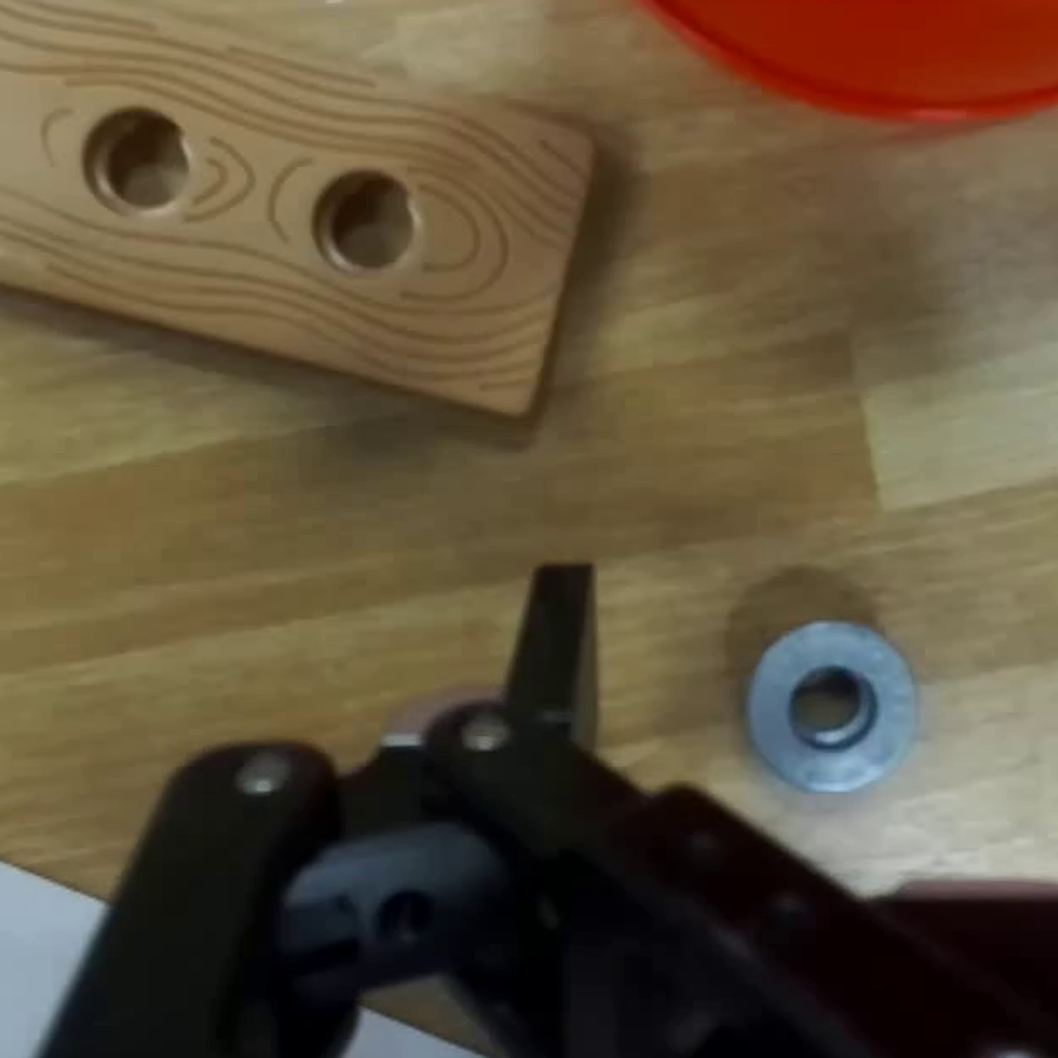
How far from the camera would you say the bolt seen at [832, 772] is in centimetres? The bolt seen at [832, 772] sits about 17.0 cm away.
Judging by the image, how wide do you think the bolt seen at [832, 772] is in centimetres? Around 2.3 cm, I'd say.
